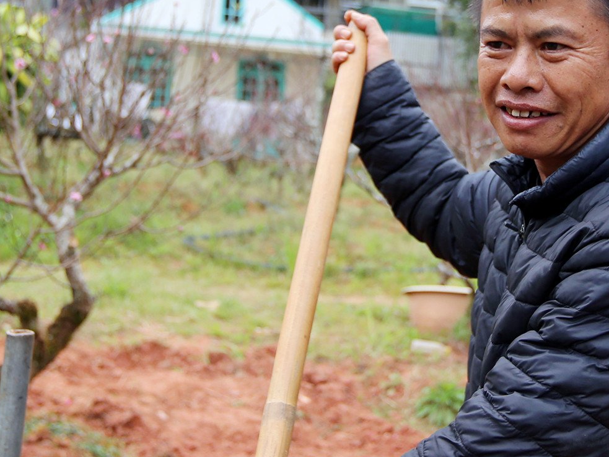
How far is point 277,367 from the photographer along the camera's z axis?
1919mm

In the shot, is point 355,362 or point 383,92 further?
point 355,362

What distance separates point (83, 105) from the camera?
519 centimetres

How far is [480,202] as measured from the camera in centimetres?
217

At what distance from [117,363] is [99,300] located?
1515 millimetres

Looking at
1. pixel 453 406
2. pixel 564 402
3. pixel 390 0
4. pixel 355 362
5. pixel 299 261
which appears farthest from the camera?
pixel 390 0

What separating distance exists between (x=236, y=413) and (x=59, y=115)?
2.01 metres

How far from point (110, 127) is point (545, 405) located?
4.08 m

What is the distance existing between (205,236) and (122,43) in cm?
448

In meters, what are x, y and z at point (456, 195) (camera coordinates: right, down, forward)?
(0.36, -0.08, 2.25)

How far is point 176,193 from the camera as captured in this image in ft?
41.9

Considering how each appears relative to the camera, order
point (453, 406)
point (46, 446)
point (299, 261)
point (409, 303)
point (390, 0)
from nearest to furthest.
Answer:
point (299, 261) → point (46, 446) → point (453, 406) → point (409, 303) → point (390, 0)

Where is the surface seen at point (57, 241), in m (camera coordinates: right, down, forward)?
(-1.14, 0.06, 4.60)

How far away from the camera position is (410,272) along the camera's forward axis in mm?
9629

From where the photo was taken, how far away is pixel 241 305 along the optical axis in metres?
8.09

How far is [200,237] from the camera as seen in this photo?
10.7 m

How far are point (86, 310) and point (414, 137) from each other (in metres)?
2.42

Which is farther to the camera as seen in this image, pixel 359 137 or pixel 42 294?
pixel 42 294

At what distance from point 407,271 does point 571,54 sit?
8.15 meters

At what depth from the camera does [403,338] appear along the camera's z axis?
712 cm

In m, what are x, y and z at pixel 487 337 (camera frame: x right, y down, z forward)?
(0.34, 0.20, 1.76)

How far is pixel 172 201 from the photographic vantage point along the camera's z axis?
40.6 ft

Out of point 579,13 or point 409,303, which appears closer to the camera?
point 579,13
